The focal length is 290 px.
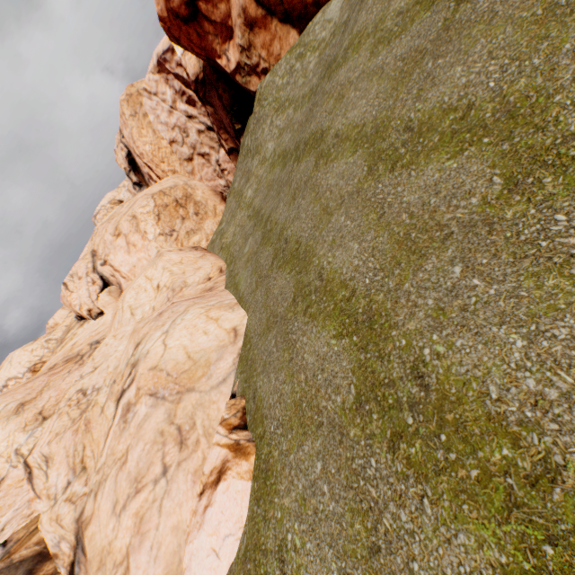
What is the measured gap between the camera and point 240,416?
6.62 meters

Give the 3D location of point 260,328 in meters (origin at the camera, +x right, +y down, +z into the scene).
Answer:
(-0.75, 1.12, 7.91)

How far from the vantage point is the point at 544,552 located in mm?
1946

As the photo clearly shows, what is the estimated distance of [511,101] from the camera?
356 centimetres

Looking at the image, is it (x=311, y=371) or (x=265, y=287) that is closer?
(x=311, y=371)

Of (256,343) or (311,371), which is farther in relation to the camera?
(256,343)

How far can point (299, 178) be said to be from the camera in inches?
376

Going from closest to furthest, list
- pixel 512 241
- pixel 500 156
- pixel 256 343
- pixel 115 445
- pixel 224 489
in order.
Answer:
pixel 512 241
pixel 500 156
pixel 224 489
pixel 256 343
pixel 115 445

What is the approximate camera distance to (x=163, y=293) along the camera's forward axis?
52.6ft

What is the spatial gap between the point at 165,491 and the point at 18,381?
38.6 meters

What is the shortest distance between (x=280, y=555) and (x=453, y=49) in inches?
321

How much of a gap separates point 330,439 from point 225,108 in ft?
108

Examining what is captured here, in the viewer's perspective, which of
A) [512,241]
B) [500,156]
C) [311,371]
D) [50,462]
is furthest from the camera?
[50,462]

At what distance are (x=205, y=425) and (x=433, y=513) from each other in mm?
6608

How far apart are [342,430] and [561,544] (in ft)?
7.24

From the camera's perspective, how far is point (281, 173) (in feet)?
43.6

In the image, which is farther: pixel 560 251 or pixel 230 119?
pixel 230 119

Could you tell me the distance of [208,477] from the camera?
5.75m

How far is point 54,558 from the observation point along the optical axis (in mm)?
9117

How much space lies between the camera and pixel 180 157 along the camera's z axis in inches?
2260

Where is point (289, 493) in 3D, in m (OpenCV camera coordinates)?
(0.03, 2.99, 4.16)

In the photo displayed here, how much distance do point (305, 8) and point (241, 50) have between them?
5.49m

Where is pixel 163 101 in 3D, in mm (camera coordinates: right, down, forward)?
(-22250, -33415, 51781)
